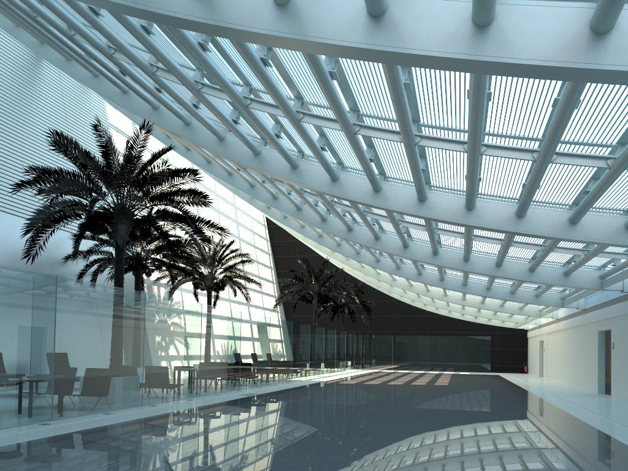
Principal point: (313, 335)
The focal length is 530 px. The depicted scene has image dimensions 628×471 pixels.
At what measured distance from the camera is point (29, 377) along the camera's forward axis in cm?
913

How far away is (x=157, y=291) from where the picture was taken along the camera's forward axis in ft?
83.9

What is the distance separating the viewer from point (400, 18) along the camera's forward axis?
15.9 feet

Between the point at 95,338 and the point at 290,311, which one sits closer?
the point at 95,338

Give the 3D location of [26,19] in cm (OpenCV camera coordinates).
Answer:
(-583, -639, 1084)

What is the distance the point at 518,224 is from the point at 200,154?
11.7 meters

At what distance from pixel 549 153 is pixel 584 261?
7.25 metres

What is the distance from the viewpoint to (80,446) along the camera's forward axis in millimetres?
7473

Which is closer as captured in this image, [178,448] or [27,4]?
[178,448]

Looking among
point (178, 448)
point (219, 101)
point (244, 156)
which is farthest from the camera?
point (244, 156)

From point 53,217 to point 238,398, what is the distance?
6679mm

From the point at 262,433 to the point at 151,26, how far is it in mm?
6341

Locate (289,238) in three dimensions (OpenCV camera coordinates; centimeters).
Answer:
(-201, -796, 4428)

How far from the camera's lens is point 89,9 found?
25.1 feet

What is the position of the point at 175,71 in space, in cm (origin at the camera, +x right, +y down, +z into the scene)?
(-217, -412, 835)

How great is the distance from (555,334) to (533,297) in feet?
24.9

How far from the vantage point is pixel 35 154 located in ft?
63.6

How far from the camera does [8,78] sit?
1885cm

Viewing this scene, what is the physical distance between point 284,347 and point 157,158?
33.9ft

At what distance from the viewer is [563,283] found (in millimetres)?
15715

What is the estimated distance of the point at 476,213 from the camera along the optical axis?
10.6 meters

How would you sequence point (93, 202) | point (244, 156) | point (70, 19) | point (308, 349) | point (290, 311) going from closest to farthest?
point (70, 19) < point (244, 156) < point (93, 202) < point (308, 349) < point (290, 311)

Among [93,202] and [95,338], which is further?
[93,202]
